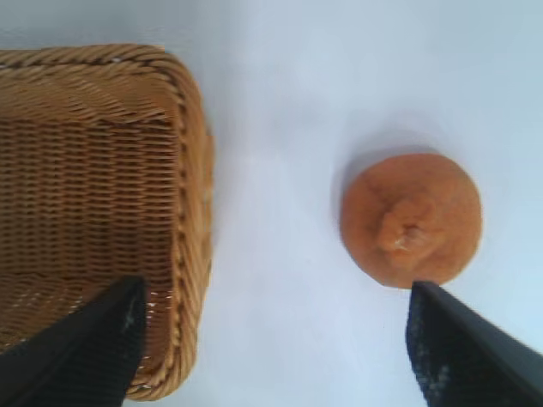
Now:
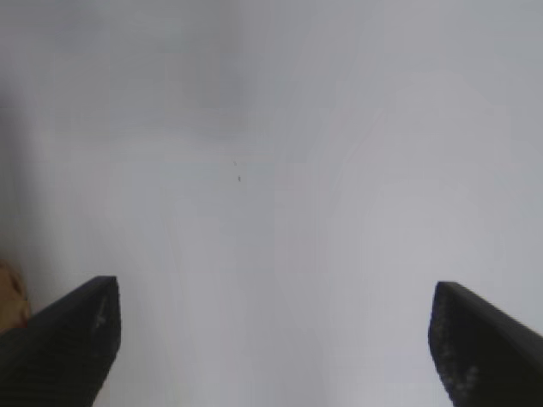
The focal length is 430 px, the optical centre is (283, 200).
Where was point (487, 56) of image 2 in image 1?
out of view
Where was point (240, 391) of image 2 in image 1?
[389, 313]
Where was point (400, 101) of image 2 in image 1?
out of view
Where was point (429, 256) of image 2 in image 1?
out of view
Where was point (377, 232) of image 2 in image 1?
out of view
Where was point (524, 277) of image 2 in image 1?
out of view
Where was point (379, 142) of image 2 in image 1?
out of view
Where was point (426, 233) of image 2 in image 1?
out of view
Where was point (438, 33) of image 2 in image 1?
out of view
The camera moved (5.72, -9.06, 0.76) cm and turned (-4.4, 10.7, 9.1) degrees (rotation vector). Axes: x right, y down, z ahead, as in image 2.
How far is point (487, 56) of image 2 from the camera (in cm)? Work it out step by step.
Match in image 1: out of view, so can't triangulate
Depth by eye: about 27.8 cm
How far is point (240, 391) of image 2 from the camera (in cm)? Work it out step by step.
Match in image 1: (389, 313)
Lens distortion: small
With the camera's turn undone = (389, 313) rotated by (4.4, -10.7, -9.1) degrees = (319, 264)
Shift in y = 264 - 391 = -127 px
Pixels from centre = 264 - 200 = 64 px
Depth = (focal length * move down - pixels from centre * move ahead) / shift = (430 * (-9.06) - 64 * 0.76) / (-127) = (-3895.8 - 48.64) / (-127) = -3944.44 / (-127) = 31.1 cm
